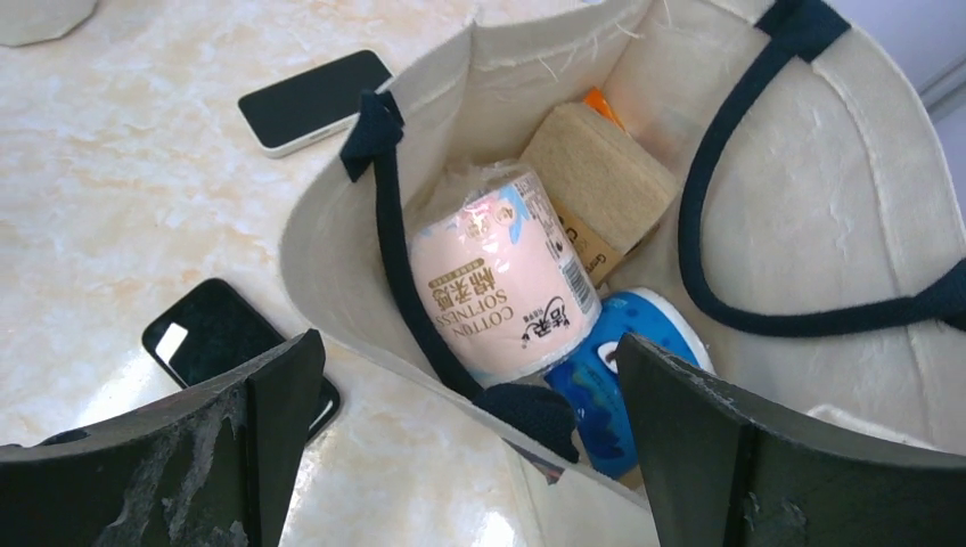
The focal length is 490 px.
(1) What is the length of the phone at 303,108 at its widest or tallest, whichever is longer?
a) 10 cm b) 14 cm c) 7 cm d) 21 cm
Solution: b)
